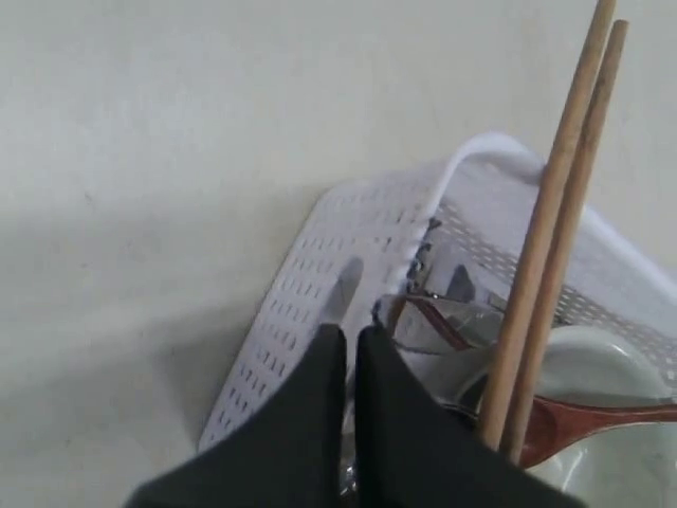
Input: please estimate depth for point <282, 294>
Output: I'd say 203 millimetres.
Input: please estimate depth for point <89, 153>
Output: I'd say 184 millimetres.
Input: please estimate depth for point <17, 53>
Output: I'd say 172 millimetres.
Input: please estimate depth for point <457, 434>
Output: I'd say 74 millimetres.
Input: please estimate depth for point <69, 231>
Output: I'd say 182 millimetres.
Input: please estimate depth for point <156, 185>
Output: I'd say 195 millimetres.
